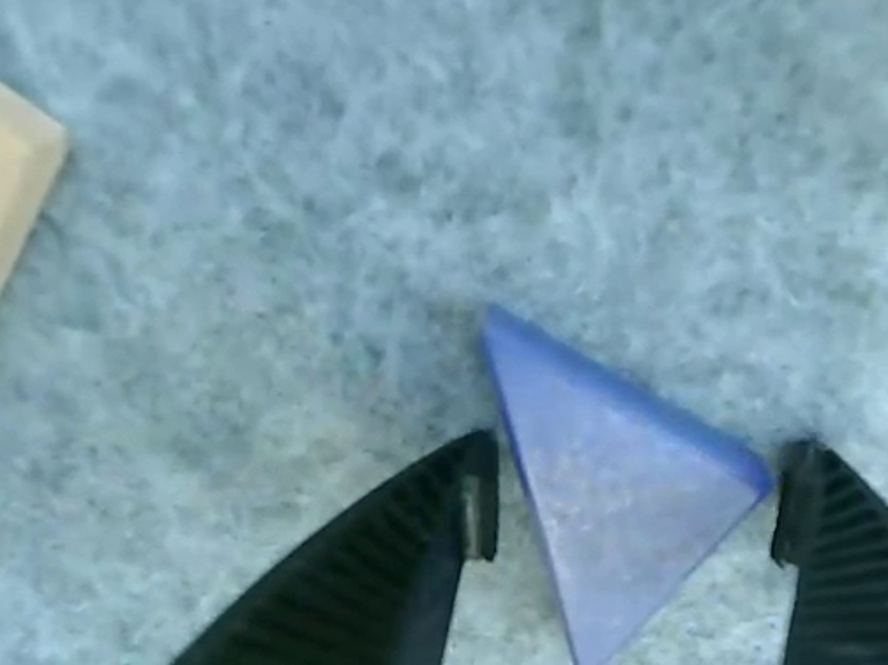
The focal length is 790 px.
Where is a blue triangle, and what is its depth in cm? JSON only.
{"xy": [636, 489], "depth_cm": 10.9}
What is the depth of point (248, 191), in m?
0.106
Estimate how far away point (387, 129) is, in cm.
10.2
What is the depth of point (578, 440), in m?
0.107
